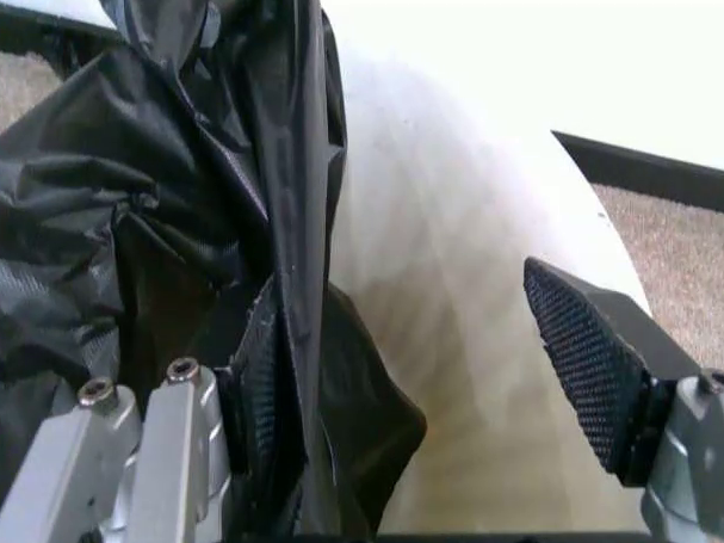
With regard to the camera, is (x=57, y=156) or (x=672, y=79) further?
(x=672, y=79)

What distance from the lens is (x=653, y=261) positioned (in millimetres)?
493

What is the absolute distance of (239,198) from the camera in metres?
0.138

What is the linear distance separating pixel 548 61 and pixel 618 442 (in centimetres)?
40.6

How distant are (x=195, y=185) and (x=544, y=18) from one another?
0.376 metres

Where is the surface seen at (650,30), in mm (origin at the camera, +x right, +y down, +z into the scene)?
(285, -178, 375)

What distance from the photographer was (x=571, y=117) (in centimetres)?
46.2

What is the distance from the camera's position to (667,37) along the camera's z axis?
37.8cm

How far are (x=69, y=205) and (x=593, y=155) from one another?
55.2 centimetres

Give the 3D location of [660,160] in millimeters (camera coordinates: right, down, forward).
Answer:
(384, -107, 489)

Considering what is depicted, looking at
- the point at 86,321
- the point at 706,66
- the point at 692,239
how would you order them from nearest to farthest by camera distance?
1. the point at 86,321
2. the point at 706,66
3. the point at 692,239

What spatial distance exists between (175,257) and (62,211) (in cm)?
3.8

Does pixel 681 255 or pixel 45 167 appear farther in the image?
pixel 681 255

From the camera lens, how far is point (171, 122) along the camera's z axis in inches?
5.82

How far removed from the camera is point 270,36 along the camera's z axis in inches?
5.26

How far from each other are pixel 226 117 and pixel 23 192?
0.070 m

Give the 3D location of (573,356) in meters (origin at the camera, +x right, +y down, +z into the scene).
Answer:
(0.059, 0.018, 0.107)

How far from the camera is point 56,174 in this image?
13.6 centimetres

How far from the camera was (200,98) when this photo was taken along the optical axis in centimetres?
14.0

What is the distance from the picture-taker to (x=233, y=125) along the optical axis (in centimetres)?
13.7

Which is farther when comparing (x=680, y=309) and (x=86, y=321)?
(x=680, y=309)

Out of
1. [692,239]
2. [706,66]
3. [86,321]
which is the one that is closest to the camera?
[86,321]

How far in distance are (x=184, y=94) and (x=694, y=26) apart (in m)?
0.466
